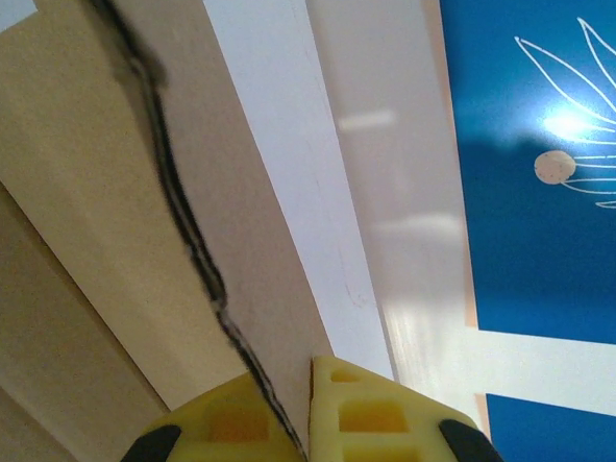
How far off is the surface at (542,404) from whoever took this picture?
About 571 mm
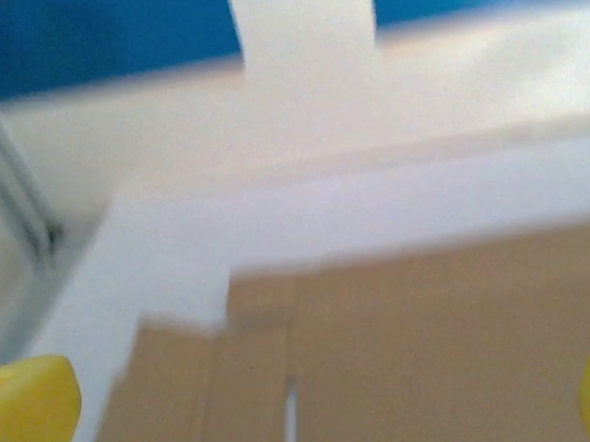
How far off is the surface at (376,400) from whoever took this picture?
About 309 mm
